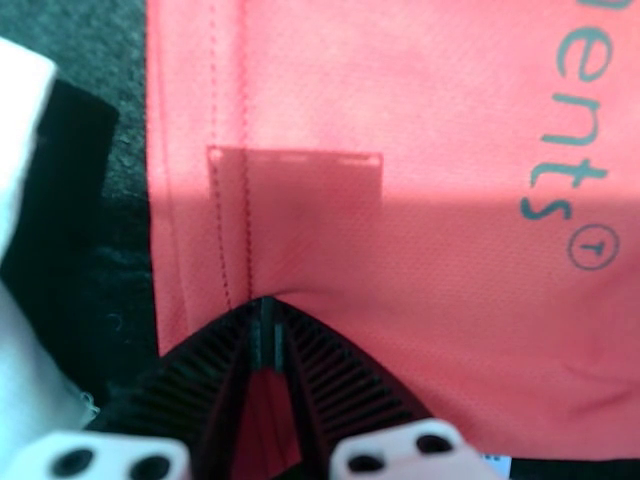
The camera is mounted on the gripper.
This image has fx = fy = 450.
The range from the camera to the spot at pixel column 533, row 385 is 13.9 cm.
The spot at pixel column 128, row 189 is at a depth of 12.1 cm.
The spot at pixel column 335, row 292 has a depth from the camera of 12.8 cm.
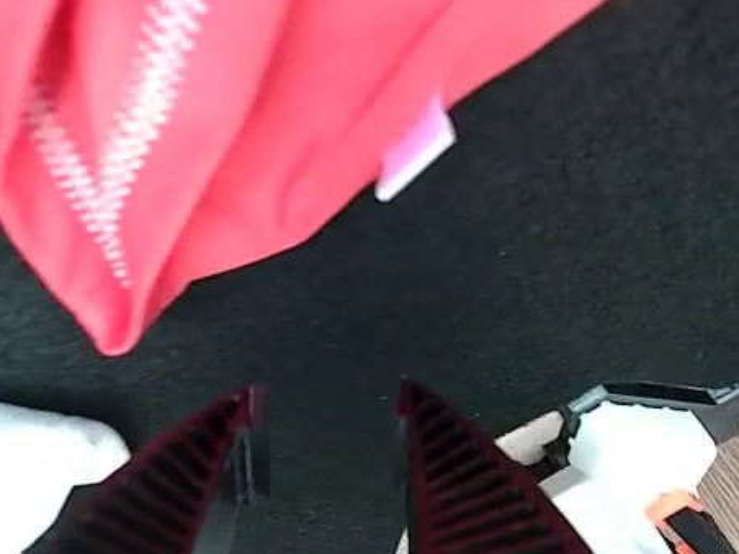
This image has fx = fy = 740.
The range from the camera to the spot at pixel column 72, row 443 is 16.9 cm.
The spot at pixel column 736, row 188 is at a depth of 19.1 cm.
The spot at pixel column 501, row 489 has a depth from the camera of 10.4 cm.
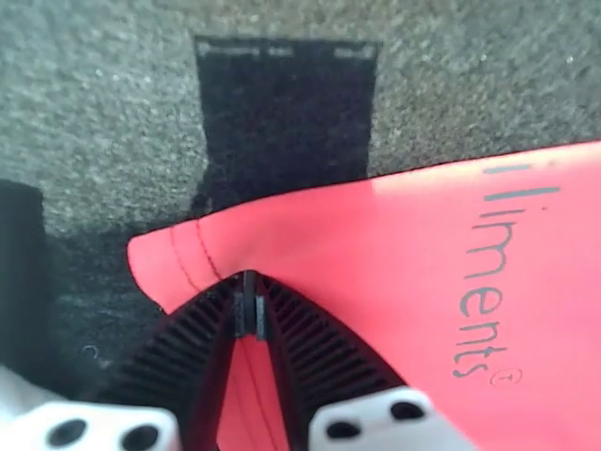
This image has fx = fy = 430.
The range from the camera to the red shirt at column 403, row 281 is 13.5 cm.
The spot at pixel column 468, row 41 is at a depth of 11.4 cm.
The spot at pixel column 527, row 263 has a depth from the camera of 13.7 cm.
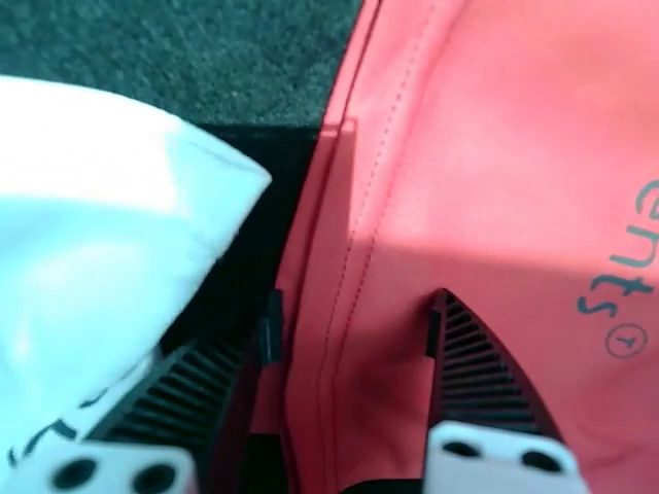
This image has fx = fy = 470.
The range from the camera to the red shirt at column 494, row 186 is 12.4 cm.
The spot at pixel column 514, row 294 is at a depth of 13.4 cm.
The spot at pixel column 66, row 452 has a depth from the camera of 7.5 cm.
